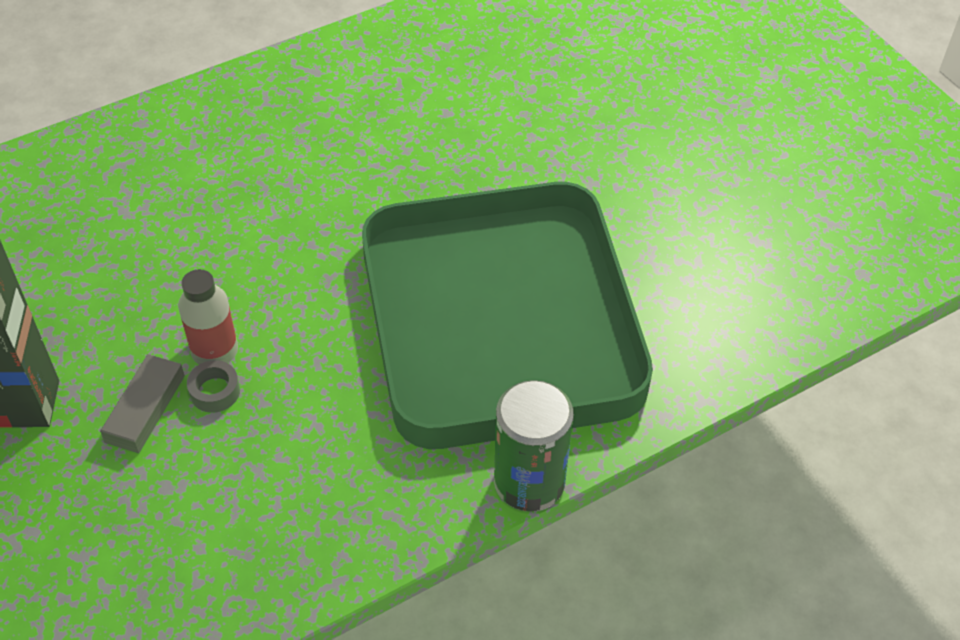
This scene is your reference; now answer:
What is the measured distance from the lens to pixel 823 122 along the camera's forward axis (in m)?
1.529

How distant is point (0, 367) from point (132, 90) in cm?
139.6

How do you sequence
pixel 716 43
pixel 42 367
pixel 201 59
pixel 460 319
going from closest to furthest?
1. pixel 42 367
2. pixel 460 319
3. pixel 716 43
4. pixel 201 59

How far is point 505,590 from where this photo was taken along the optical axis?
1869 millimetres

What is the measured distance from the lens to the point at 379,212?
1389mm

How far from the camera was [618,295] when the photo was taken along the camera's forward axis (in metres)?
1.356

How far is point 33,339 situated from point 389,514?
1.193 feet

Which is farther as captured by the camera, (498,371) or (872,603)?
(872,603)

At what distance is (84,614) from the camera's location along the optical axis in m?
1.150

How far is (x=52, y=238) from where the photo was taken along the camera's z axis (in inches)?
55.55

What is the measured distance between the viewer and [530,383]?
1154mm

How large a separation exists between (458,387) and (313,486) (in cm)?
17.2

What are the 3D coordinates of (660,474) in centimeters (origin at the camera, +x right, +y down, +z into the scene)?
(26.9, 23.1, 198.6)

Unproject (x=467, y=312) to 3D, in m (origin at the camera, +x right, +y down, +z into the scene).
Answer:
(-0.013, -0.008, 1.351)

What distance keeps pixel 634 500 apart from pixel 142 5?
4.691 feet

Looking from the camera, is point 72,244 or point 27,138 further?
point 27,138

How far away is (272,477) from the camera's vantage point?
123.5cm
